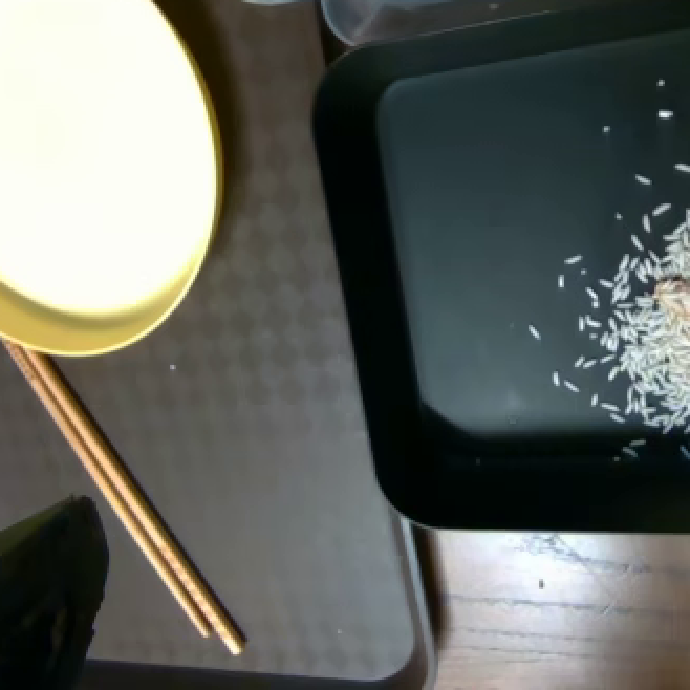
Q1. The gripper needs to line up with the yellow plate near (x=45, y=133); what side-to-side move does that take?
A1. Estimate: 18.3 cm to the left.

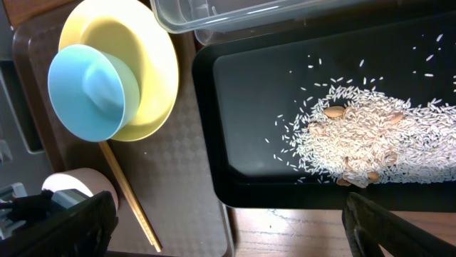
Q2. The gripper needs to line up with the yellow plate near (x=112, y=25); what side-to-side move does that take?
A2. Estimate: 14.9 cm to the left.

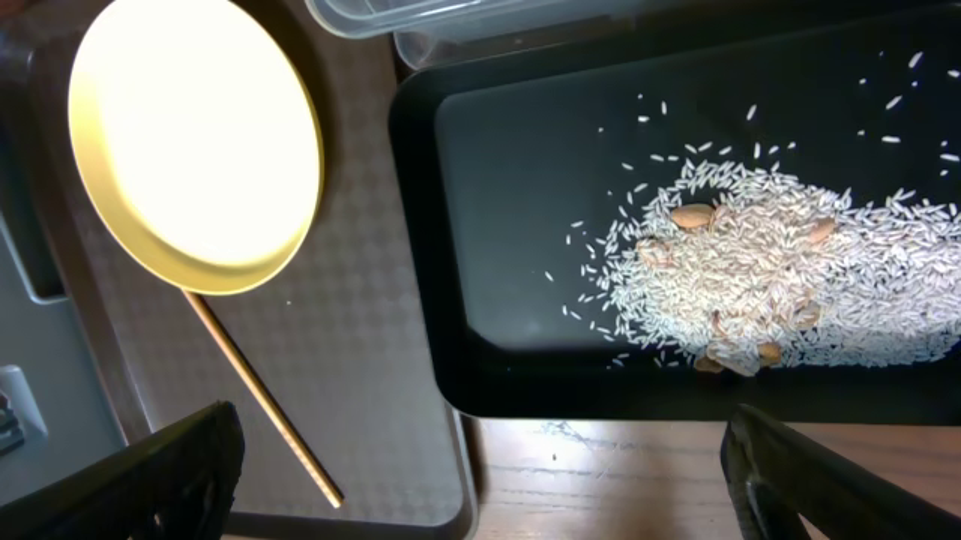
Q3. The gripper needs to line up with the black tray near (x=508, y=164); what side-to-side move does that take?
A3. Estimate: 1.6 cm to the right.

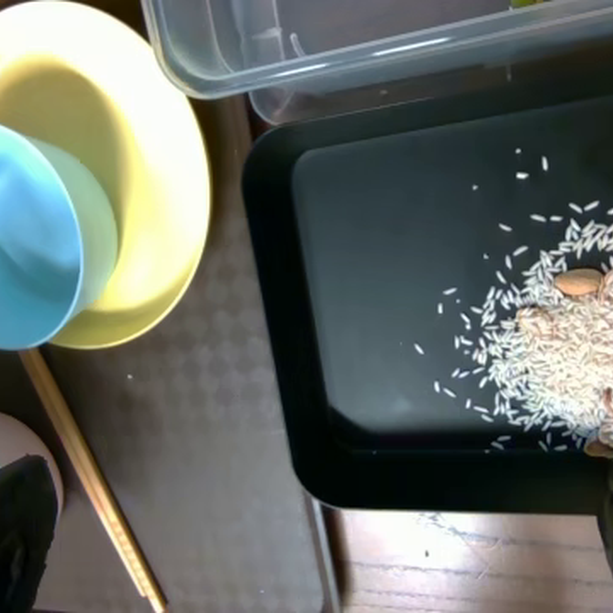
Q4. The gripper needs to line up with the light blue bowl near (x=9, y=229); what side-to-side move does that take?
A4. Estimate: 19.3 cm to the left.

